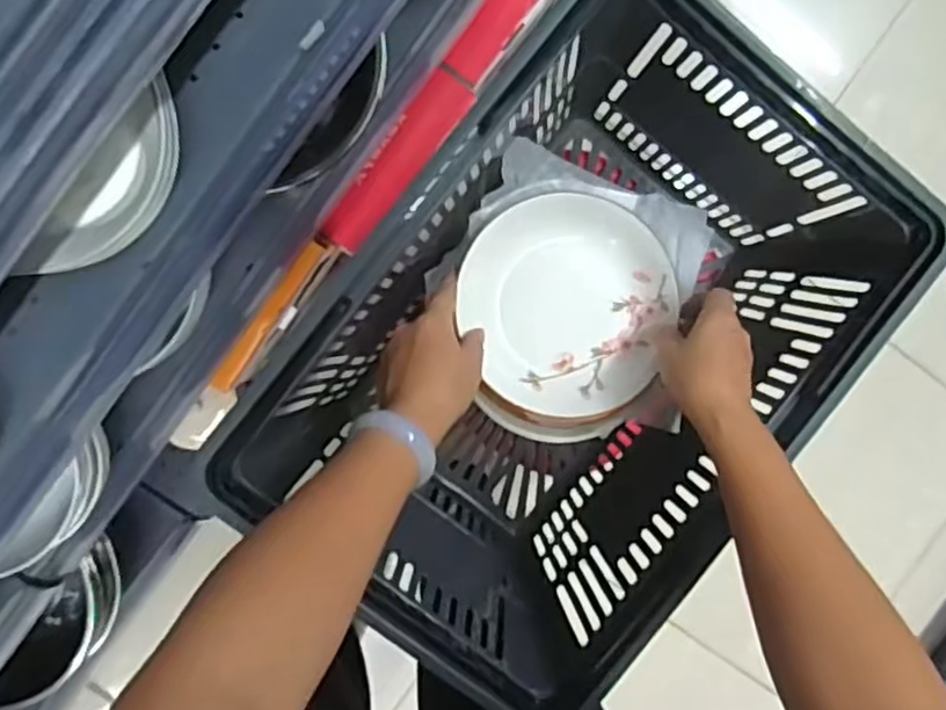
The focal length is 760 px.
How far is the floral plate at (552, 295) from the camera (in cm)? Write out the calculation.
Opposite edges: (564, 192), (564, 424)
Actual span: about 18.0 cm
Apparent span = 424 - 192 = 232 px
Distance from the camera = focal length * actual span / apparent span = 760 * 18.0 / 232 = 59.0 cm
